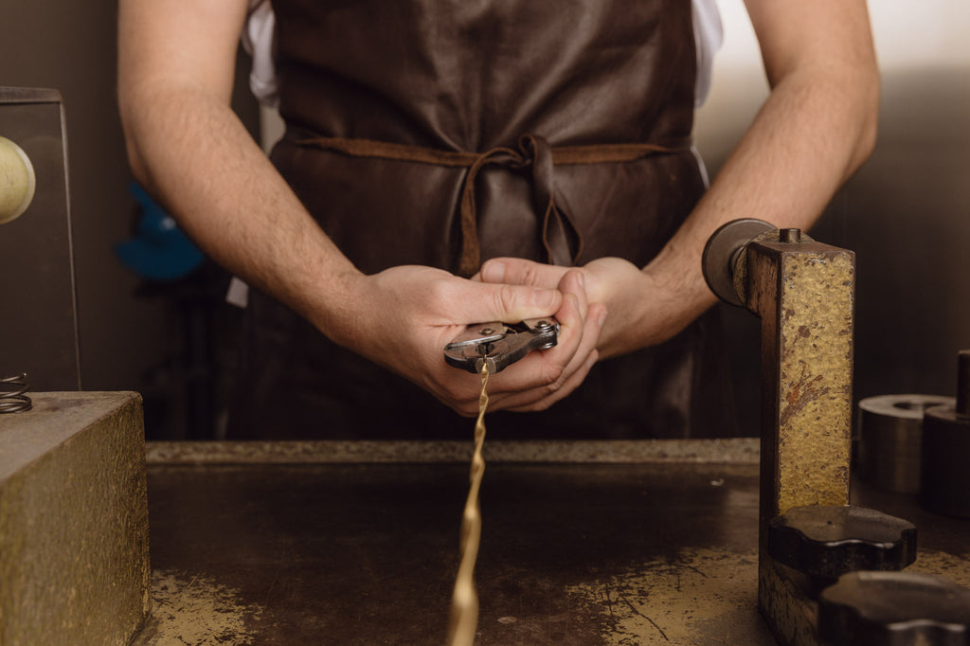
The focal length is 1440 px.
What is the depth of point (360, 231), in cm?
148.2
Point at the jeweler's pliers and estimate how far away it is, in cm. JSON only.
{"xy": [499, 344], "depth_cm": 102.5}
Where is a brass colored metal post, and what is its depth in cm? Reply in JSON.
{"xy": [795, 386], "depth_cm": 93.7}
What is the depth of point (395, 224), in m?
1.469
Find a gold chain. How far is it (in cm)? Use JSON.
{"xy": [470, 539], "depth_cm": 85.6}
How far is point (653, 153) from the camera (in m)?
1.535
